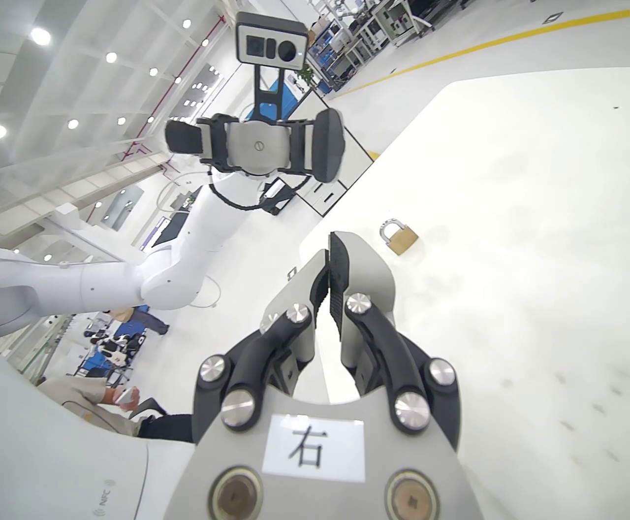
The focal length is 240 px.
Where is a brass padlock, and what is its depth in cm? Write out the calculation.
Position in the image: (403, 239)
Edge pixels: (387, 244), (406, 225)
Apparent span = sqrt((406 - 387)^2 + (244 - 225)^2) = 27 px
Real span: about 4.0 cm
Depth = focal length * real span / apparent span = 240 * 4.0 / 27 = 35.6 cm
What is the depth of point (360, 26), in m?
4.47
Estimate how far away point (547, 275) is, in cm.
21.7
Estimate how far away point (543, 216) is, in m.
0.25
